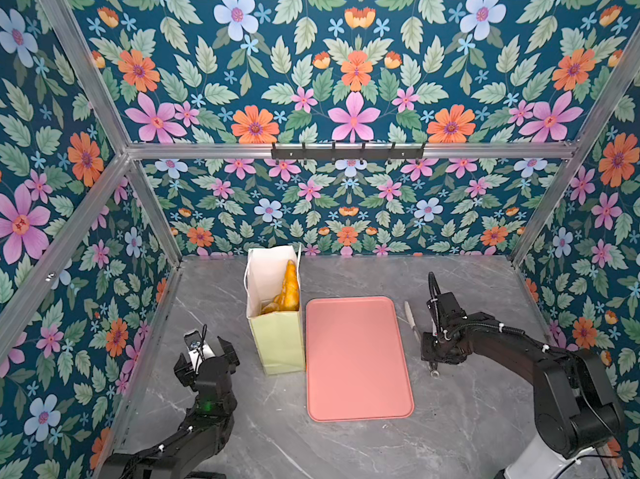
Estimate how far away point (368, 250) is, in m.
1.250
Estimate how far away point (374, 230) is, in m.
1.182
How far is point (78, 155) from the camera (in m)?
0.806
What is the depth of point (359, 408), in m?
0.898
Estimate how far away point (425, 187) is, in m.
1.068
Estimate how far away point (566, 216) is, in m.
1.021
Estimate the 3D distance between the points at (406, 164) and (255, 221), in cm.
50.0
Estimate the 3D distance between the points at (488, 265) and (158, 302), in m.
1.117
